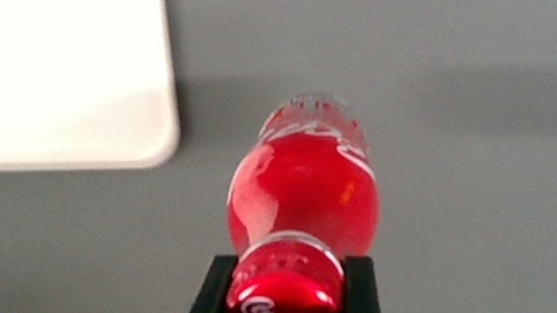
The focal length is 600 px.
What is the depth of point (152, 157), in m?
0.49
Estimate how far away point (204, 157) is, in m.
0.49
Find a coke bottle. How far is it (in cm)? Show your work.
Position in the image: (301, 200)
Opposite edges: (229, 236), (370, 238)
Span in the image = sqrt((370 - 229)^2 + (238 - 236)^2) = 141 px
True span: about 4.4 cm
Depth = focal length * true span / span in the image = 600 * 4.4 / 141 = 18.7 cm
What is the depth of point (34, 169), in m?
0.49
